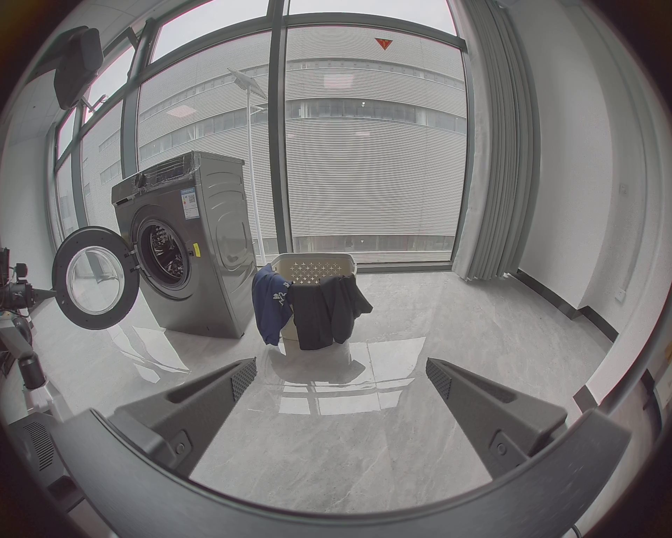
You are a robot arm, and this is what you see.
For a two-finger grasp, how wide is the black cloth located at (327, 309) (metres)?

0.30 metres

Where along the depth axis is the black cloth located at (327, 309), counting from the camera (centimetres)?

67 centimetres

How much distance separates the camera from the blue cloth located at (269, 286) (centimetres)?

65 centimetres

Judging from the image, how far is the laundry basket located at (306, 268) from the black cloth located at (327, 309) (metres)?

0.31 metres

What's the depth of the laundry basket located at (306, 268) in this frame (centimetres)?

91 centimetres

